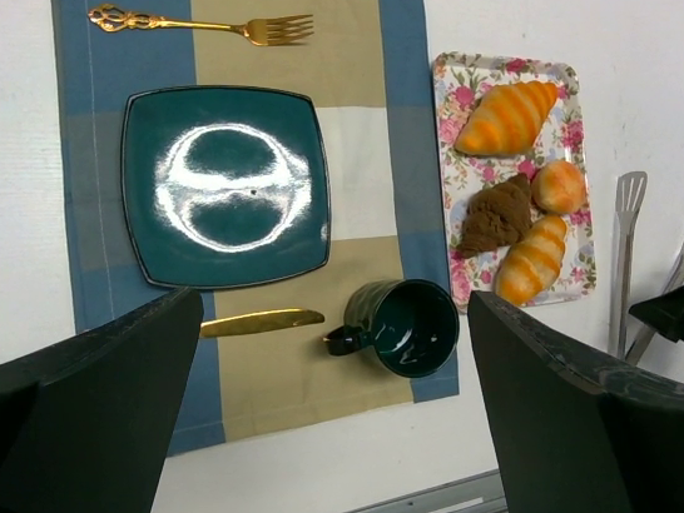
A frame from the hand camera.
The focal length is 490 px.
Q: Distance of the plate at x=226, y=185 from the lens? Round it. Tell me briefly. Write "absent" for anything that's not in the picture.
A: About 18 in from the camera.
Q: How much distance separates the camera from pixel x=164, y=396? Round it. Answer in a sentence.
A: I'd estimate 5 in.
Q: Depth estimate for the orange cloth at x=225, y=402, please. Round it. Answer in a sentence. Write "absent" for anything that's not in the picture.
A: absent
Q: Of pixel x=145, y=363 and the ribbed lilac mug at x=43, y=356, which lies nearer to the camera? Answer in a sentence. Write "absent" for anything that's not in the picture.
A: absent
